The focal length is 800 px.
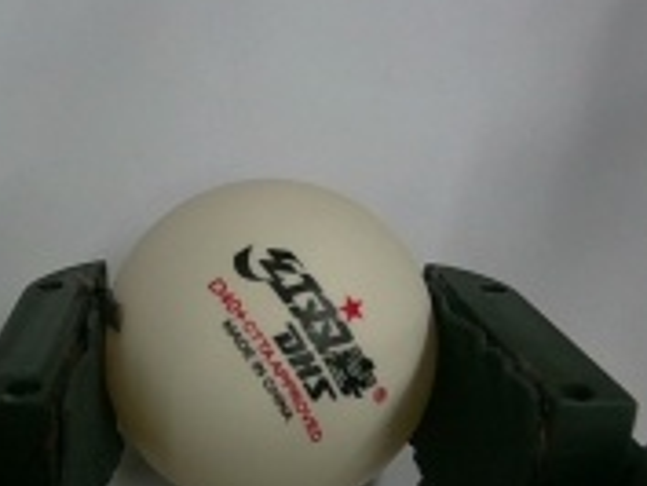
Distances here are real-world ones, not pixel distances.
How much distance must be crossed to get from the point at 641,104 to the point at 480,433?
96 mm

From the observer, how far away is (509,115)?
148 mm

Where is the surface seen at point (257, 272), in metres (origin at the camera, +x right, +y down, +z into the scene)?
(-0.006, 0.003, 0.071)

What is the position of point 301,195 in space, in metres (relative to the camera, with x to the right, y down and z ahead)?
(-0.002, -0.005, 0.080)

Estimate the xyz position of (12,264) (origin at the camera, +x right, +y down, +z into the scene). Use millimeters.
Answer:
(-47, 3, 115)

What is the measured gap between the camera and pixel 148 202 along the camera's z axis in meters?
0.12

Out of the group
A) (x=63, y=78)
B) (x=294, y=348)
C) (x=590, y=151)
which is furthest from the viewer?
(x=590, y=151)

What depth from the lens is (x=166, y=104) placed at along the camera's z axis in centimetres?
13.2

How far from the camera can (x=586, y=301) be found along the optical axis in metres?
0.14

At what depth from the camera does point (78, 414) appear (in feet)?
0.24

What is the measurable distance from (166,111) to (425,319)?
0.07 metres

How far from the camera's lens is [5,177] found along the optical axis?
0.12m

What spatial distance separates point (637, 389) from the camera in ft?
0.44

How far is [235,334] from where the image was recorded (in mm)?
69

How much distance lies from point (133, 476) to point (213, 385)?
0.153ft

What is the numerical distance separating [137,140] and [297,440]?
0.07 meters

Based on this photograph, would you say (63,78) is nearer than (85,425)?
No

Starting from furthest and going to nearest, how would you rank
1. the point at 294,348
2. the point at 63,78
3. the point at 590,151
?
the point at 590,151
the point at 63,78
the point at 294,348

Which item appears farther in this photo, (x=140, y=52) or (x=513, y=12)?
(x=513, y=12)

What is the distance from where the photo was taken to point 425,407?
0.274ft

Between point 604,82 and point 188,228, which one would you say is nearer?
point 188,228
